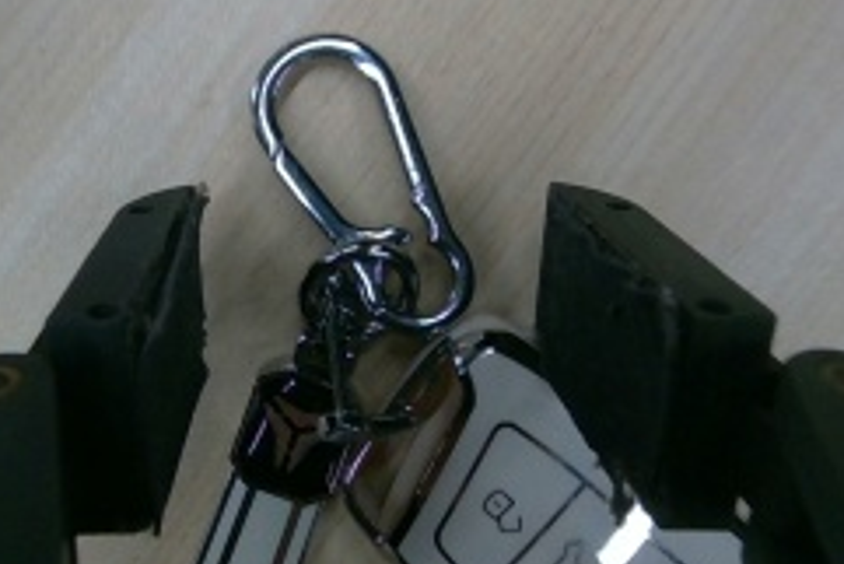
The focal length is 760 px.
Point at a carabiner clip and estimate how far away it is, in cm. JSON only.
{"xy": [330, 47], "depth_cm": 11.4}
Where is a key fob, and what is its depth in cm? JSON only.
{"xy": [478, 495], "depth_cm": 10.2}
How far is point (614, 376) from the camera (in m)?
0.076
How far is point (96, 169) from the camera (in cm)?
11.8
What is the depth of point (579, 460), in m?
0.101
